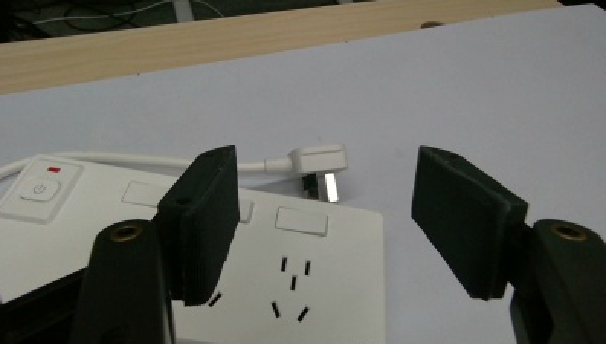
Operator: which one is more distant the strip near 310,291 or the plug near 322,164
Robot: Ranking the strip near 310,291 and the plug near 322,164 by depth, the farther comes out as the plug.
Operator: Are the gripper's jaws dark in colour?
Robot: Yes, they are.
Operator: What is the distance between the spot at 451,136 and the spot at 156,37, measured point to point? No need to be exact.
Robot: As the crow flies, the spot at 451,136 to the spot at 156,37 is 31cm.
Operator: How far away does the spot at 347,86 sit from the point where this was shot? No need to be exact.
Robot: In camera coordinates, the spot at 347,86 has a depth of 30cm.
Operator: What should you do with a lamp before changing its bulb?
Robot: Switch it off and let it cool.
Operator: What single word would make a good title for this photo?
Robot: Electricity
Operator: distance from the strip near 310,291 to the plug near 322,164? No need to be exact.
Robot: Measured point to point, the strip near 310,291 and the plug near 322,164 are 8cm apart.
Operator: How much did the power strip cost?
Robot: The photo can't tell me that.
